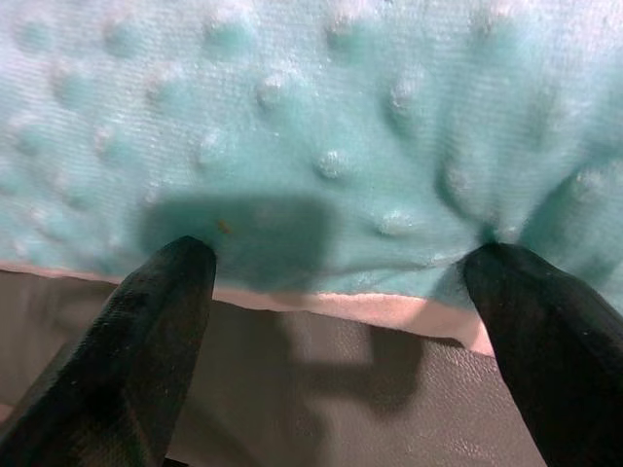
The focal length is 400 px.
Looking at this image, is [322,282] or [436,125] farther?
[322,282]

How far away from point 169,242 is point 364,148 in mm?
54

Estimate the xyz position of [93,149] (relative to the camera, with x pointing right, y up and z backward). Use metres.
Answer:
(-0.052, 0.019, -0.092)

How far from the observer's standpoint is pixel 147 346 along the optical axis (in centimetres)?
6.3

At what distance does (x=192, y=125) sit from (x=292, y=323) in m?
0.092

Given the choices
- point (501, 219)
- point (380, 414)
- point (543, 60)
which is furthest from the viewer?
point (380, 414)

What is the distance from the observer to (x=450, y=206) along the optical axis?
8.4cm

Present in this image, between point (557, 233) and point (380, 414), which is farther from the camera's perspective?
point (380, 414)

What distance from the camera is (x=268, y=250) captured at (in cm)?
10.0

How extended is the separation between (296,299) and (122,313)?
0.052 meters

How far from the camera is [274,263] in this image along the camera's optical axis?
10.2 cm

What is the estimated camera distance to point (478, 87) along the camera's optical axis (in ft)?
0.224

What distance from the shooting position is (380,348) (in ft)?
0.470

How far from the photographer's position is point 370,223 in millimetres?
88

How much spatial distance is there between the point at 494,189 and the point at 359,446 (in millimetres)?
111

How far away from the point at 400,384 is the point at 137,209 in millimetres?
107

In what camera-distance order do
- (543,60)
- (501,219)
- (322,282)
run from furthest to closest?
(322,282), (501,219), (543,60)

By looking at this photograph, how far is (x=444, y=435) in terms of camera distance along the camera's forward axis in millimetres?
135

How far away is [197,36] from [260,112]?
0.019 m

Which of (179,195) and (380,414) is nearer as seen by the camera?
(179,195)

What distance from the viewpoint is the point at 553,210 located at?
0.080 meters

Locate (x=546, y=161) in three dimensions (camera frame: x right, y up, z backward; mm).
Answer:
(44, 13, -73)

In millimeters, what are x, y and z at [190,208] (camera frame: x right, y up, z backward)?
(-30, 5, -95)
